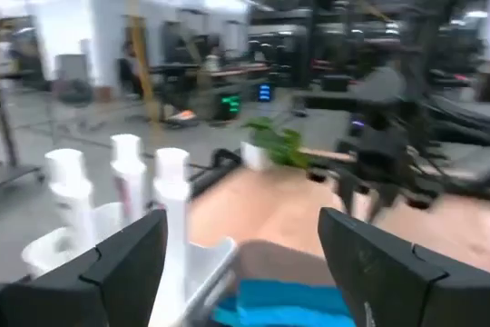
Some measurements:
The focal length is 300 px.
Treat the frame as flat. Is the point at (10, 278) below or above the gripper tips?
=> Below.
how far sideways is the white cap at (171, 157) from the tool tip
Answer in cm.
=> 5.0 centimetres left.
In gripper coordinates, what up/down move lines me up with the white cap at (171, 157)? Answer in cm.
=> 3.2 centimetres down.
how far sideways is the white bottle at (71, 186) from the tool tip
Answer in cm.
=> 14.4 centimetres left.
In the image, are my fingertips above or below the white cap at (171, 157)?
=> Below.
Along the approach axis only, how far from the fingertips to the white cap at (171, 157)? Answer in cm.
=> About 16.9 centimetres.
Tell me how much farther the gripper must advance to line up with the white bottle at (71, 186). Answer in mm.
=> About 154 millimetres.
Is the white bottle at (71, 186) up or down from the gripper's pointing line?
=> Down.
